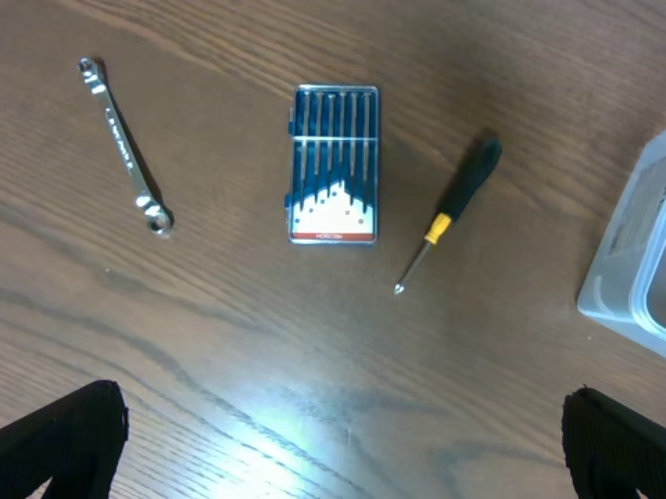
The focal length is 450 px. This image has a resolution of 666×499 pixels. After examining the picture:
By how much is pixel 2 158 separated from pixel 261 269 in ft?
0.799

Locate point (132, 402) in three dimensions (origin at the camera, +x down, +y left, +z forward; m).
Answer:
(0.121, 0.158, 0.358)

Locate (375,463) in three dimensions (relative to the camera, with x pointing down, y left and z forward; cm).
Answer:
(16.6, -3.3, 34.6)

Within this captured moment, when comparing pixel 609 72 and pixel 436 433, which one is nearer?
pixel 436 433

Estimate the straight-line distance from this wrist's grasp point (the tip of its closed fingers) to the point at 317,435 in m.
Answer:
0.278

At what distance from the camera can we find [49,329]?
368 mm

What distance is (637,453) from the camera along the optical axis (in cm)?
7.0

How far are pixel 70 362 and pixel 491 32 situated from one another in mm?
450

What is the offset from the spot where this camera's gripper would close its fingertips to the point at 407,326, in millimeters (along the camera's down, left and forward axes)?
(28, -58, 263)

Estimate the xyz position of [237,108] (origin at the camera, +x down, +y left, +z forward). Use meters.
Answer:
(-0.120, 0.081, 0.388)

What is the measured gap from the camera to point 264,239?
14.64 inches

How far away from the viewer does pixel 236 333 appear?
36.2 cm

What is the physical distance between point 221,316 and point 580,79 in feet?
1.199

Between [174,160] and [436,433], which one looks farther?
[174,160]

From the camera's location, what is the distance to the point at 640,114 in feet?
1.235

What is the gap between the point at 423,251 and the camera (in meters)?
0.364

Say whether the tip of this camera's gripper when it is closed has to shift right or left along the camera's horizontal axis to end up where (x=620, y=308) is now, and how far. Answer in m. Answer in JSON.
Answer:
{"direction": "right", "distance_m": 0.178}

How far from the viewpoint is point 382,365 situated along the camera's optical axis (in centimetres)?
35.5

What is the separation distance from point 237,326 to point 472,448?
20.7cm

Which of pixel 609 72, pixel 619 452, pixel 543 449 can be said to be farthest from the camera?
pixel 609 72

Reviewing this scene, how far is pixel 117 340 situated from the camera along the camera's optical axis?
14.35 inches

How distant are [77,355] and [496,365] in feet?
1.096

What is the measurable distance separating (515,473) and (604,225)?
0.695ft

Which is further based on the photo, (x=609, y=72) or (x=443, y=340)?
(x=609, y=72)

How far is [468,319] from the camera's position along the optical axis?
0.358 metres

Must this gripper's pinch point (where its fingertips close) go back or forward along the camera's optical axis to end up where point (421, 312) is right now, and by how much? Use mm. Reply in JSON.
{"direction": "forward", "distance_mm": 264}

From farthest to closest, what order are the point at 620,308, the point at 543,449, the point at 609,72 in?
1. the point at 609,72
2. the point at 543,449
3. the point at 620,308
